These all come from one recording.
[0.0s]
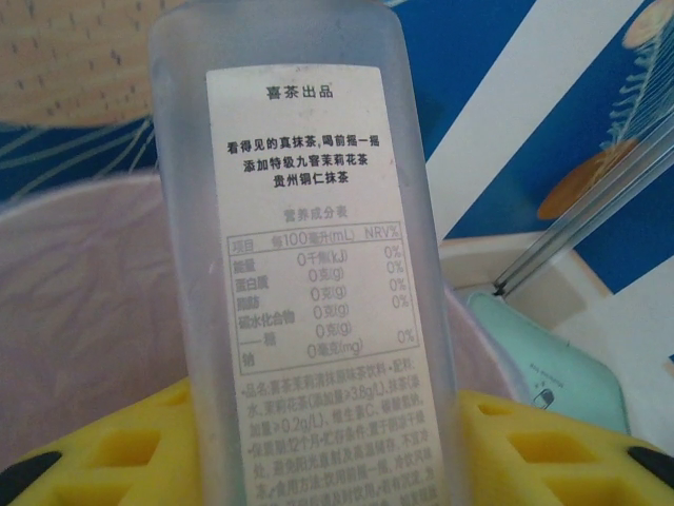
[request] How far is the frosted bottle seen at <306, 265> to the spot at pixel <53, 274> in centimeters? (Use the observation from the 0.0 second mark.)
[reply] 18.5 centimetres
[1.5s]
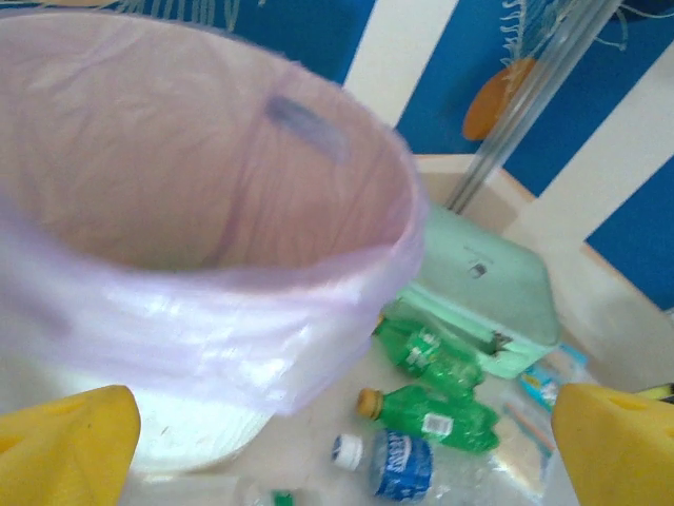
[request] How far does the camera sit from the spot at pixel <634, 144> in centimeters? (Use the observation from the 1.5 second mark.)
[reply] 63.4 centimetres
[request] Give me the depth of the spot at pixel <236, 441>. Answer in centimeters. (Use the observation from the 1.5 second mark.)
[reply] 32.1 centimetres
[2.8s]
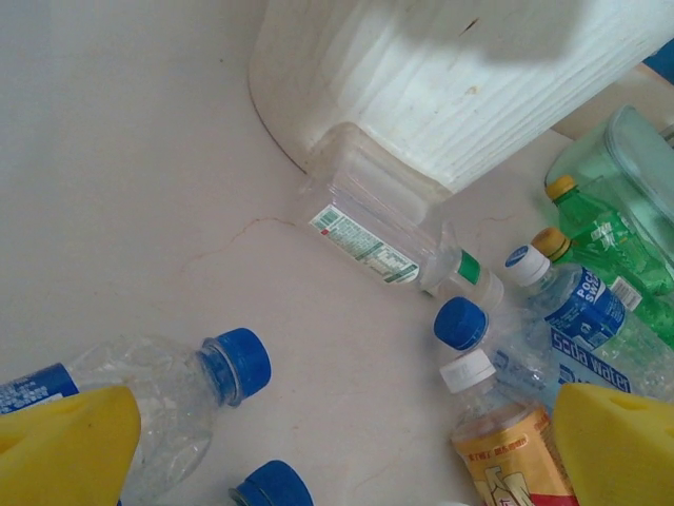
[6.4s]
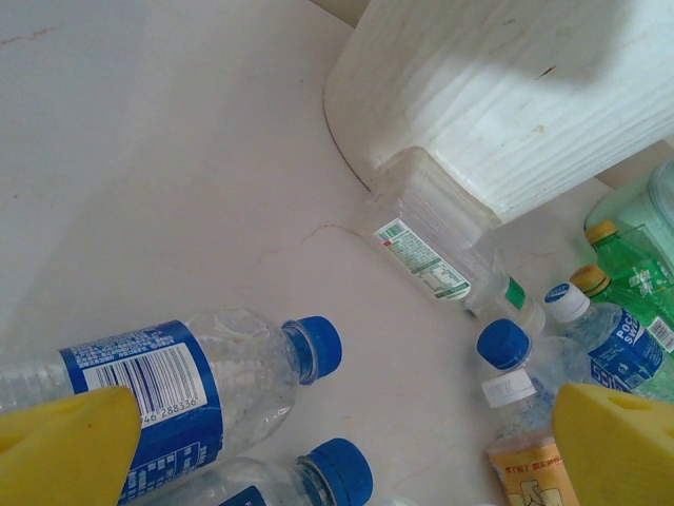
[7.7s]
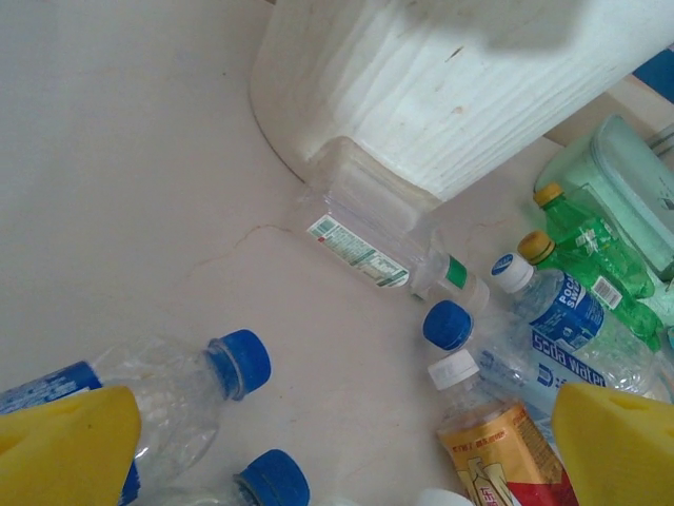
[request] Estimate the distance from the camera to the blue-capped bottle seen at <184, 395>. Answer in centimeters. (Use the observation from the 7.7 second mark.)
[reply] 16.2 centimetres
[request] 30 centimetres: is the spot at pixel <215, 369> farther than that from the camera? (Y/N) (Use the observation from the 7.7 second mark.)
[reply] N
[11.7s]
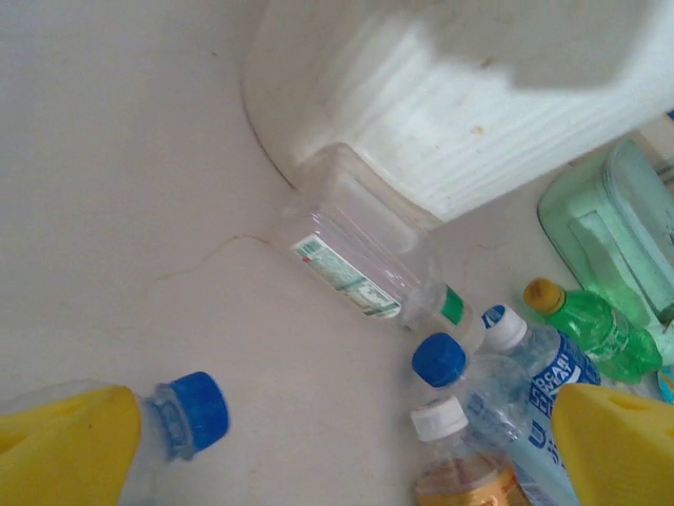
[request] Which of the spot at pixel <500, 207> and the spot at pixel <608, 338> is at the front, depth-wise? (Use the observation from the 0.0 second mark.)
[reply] The spot at pixel <500, 207>
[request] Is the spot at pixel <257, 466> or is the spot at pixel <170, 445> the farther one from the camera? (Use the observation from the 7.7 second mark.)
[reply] The spot at pixel <257, 466>
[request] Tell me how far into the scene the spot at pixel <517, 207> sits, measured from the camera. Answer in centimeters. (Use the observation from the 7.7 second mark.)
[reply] 49.9 centimetres
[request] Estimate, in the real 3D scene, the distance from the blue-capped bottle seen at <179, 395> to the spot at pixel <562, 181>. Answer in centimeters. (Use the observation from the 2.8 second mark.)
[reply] 46.6 centimetres
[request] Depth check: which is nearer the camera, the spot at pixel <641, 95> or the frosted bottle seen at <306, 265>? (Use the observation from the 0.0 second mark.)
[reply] The frosted bottle seen at <306, 265>
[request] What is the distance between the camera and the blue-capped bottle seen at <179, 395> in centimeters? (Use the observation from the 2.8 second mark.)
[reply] 14.9 centimetres
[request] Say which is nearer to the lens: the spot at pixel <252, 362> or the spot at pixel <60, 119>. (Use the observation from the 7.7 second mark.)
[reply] The spot at pixel <252, 362>
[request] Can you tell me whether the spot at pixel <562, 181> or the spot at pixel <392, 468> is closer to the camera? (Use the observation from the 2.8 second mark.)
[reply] The spot at pixel <392, 468>
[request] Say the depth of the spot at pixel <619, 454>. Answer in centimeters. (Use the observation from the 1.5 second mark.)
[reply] 7.3 centimetres
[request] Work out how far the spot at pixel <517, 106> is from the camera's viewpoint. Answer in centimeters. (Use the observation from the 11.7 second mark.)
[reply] 19.7 centimetres
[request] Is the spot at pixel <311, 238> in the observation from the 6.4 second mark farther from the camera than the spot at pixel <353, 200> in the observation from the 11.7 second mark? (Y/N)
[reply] Y
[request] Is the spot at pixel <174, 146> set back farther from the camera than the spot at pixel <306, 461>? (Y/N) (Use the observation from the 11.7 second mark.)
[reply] Y
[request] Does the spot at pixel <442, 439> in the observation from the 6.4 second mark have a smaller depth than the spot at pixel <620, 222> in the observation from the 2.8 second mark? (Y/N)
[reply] Y
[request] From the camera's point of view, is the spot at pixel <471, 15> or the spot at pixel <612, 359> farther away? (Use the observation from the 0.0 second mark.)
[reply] The spot at pixel <612, 359>
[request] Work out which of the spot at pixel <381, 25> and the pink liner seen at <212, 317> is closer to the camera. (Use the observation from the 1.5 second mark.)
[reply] The pink liner seen at <212, 317>
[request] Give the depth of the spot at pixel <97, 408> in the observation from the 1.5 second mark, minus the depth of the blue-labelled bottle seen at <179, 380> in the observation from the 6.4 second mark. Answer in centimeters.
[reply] -5.9 centimetres
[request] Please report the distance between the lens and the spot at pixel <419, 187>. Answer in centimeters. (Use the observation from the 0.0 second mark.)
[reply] 7.8 centimetres
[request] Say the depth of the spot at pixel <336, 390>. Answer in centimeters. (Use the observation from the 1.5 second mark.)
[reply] 48.4 centimetres
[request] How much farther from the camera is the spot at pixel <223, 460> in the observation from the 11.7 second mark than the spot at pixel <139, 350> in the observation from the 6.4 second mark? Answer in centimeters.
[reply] 5.5 centimetres
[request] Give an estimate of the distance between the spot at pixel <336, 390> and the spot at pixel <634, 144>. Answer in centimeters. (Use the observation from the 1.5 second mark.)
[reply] 58.5 centimetres
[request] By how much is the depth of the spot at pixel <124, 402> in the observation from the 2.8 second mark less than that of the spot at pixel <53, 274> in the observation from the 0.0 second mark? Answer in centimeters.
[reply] 10.7 centimetres
